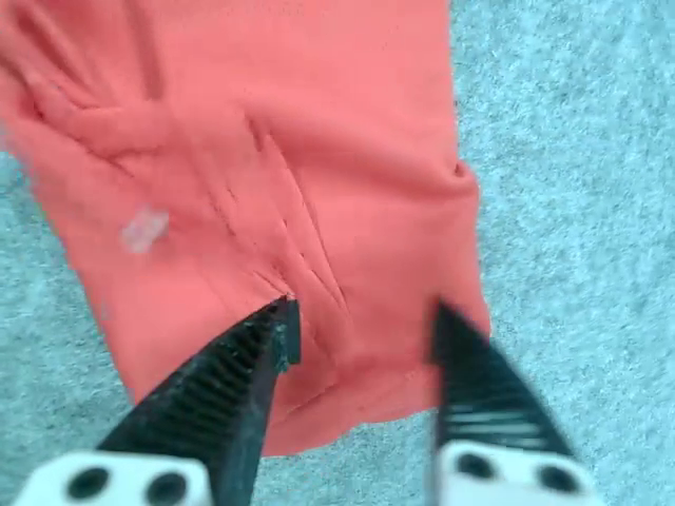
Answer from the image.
The cloth at (296,242) and the spot at pixel (572,298): distance?
1) 73 mm
2) 269 mm
3) 140 mm
3
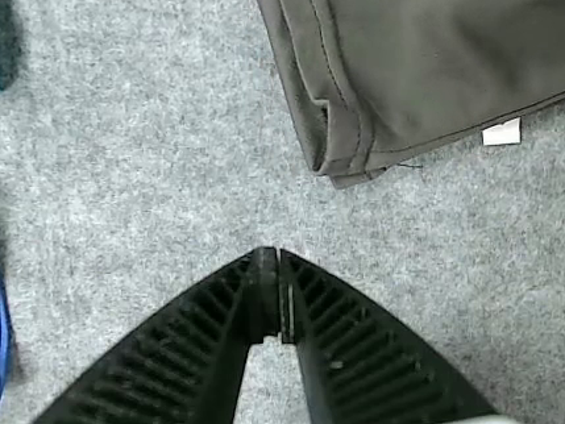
The spot at pixel (547,136) and the spot at pixel (210,96): distance?
1) 56 mm
2) 126 mm
3) 84 mm
2
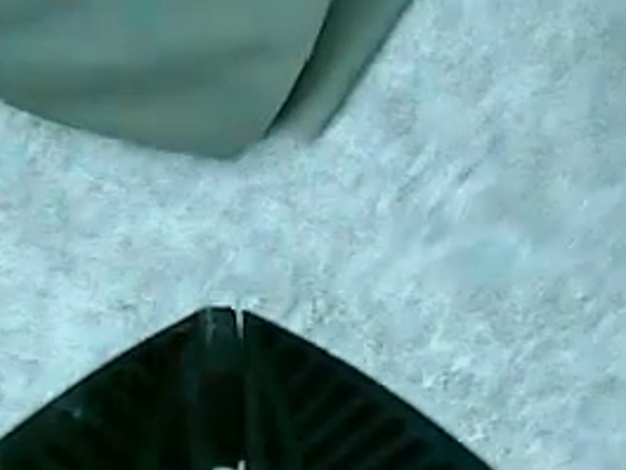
The spot at pixel (530,109) and the spot at pixel (587,383): distance?
1) 37 mm
2) 69 mm
2
